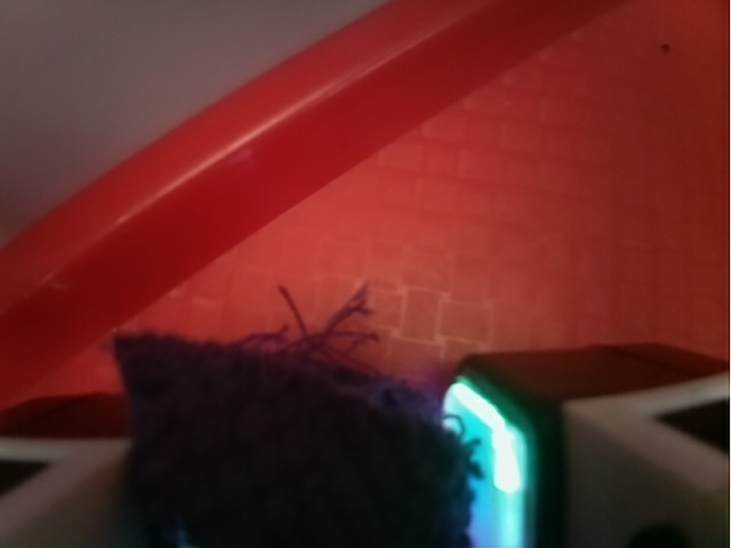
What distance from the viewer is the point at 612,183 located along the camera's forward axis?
7.5 cm

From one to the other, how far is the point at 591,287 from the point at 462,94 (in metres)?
0.048

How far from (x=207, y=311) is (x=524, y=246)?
0.207ft

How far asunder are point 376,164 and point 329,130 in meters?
0.012

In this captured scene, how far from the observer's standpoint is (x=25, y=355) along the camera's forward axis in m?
0.068

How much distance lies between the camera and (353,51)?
6.8 cm

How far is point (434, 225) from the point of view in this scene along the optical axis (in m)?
0.074

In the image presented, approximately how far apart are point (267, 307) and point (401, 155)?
0.133 ft

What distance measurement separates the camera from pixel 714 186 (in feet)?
0.244

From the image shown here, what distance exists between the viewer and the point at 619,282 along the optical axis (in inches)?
2.82

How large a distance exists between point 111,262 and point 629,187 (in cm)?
10.3

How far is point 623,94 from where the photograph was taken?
78 millimetres

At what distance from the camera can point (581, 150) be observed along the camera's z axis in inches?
3.00

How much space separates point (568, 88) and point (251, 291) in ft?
0.263

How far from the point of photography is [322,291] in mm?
73

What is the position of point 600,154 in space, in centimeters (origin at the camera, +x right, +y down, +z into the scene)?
(5.3, -2.6, 7.6)

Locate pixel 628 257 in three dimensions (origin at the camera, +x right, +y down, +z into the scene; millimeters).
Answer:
(57, -4, 72)

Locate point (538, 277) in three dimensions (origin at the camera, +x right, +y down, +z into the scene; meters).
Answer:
(0.037, 0.000, 0.072)
